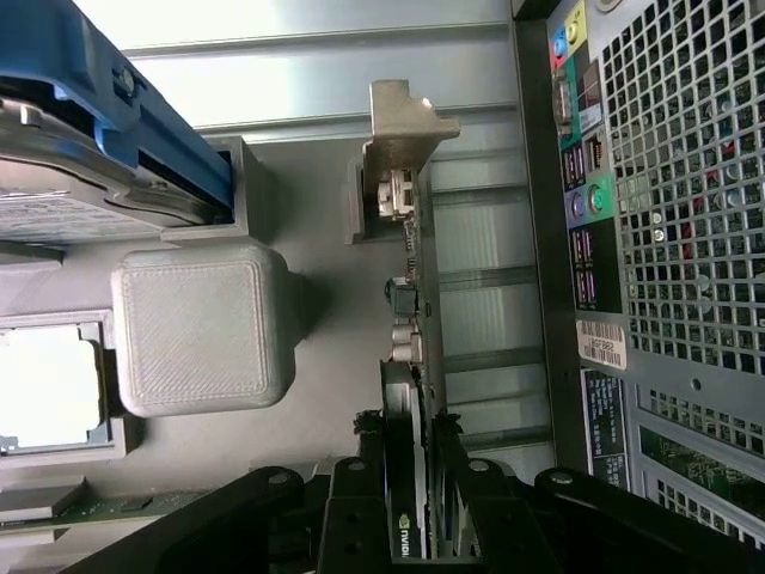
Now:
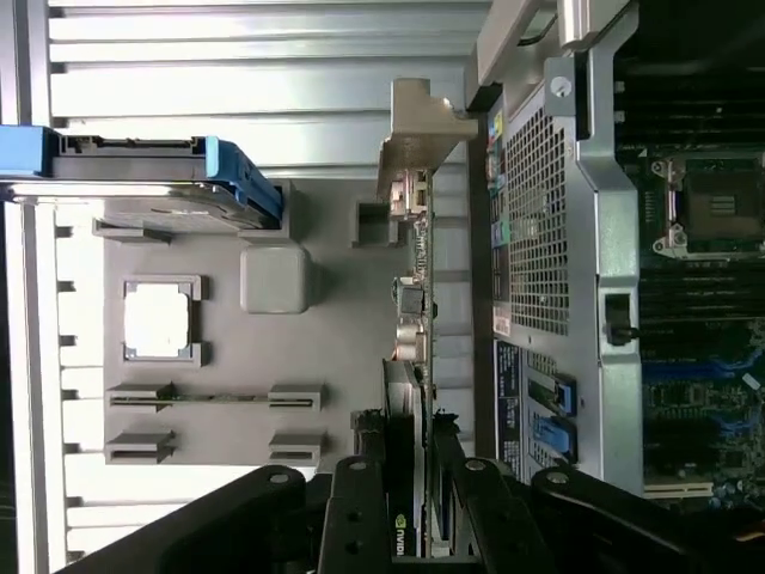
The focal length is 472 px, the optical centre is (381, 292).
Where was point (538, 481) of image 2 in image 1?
on the gripper
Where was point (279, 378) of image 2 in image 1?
[254, 456]
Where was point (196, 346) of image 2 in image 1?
[116, 421]
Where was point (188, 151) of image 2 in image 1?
out of view
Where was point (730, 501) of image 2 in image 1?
out of view
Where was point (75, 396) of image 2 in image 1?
out of view
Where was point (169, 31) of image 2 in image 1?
out of view
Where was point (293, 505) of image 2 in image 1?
on the gripper
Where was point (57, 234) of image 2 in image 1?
out of view
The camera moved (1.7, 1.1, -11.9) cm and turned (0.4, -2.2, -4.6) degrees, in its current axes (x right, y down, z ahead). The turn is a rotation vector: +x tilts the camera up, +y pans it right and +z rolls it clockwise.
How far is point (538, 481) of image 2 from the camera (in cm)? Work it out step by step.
Match in image 1: it moves with the camera, so can't triangulate
Depth by eye ≈ 10.2 cm
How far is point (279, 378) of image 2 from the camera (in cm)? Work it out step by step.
Match in image 1: (254, 456)
Lens distortion: small
Without the rotation = (254, 456) rotated by (-0.4, 2.2, 4.6) degrees = (260, 448)
Parallax in y = 448 - 378 = 70 px
Pixels from centre = 448 - 292 = 156 px
Depth = (focal length * move down - pixels from centre * move ahead) / parallax = (472 * 1.1 - 156 * (-11.9)) / 70 = (519.2 - (-1856.4)) / 70 = 2375.6 / 70 = 33.9 cm
